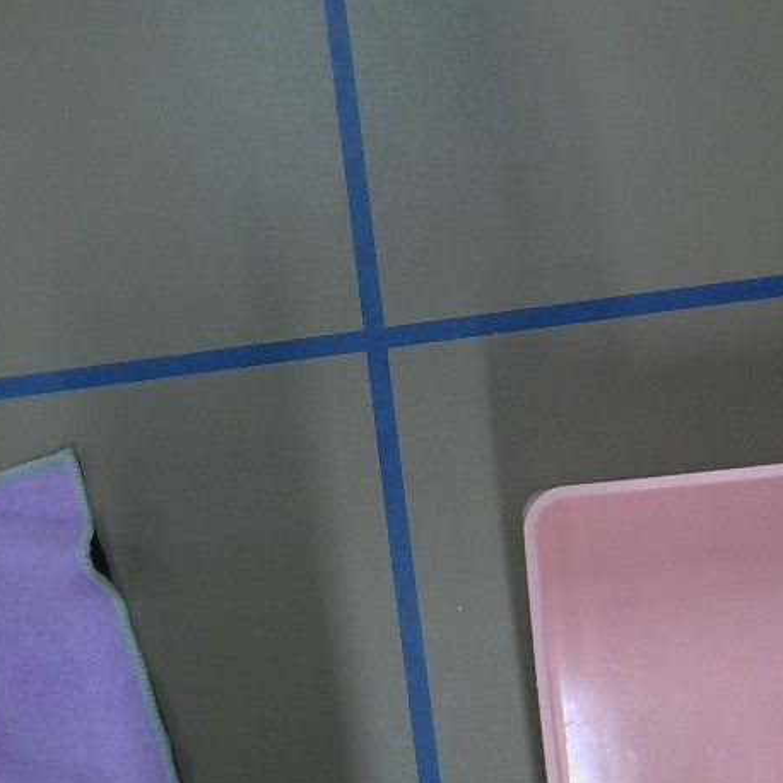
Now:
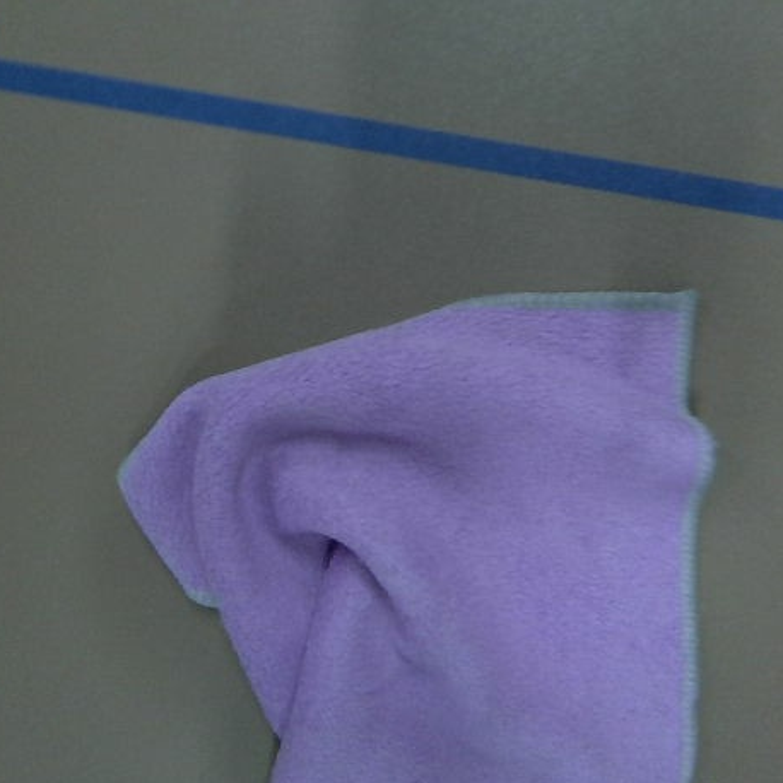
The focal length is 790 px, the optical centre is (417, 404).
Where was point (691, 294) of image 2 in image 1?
[69, 451]
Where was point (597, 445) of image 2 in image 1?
[37, 571]
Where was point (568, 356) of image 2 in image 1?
[2, 516]
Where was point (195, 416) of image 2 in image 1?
out of view
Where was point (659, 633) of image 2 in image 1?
[125, 690]
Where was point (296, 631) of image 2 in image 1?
out of view
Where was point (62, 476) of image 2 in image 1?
out of view
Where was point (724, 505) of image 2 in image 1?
[144, 584]
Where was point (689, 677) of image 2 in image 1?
[157, 715]
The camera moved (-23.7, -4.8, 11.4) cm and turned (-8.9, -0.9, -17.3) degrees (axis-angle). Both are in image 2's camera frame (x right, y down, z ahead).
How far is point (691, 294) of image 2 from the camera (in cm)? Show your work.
Same point in image 1: (69, 451)
Lens distortion: small
With the camera's turn undone = (69, 451) rotated by (8.9, 0.9, 17.3) degrees = (99, 225)
Shift in x = 99 - 691 = -592 px
Pixels from centre = 99 - 417 = -318 px
Depth = (focal length × move right - pixels from centre × move ahead) / shift = (790 × (-23.7) - (-318) × 11.4) / (-592) = (-18723 - (-3625.2)) / (-592) = -15097.8 / (-592) = 25.5 cm
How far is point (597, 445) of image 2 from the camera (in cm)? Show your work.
Same point in image 1: (37, 571)
Lens distortion: small
With the camera's turn undone = (37, 571) rotated by (8.9, 0.9, 17.3) degrees = (42, 331)
Shift in x = 42 - 597 = -555 px
Pixels from centre = 42 - 417 = -375 px
Depth = (focal length × move right - pixels from centre × move ahead) / shift = (790 × (-23.7) - (-375) × 11.4) / (-555) = (-18723 - (-4275)) / (-555) = -14448 / (-555) = 26.0 cm
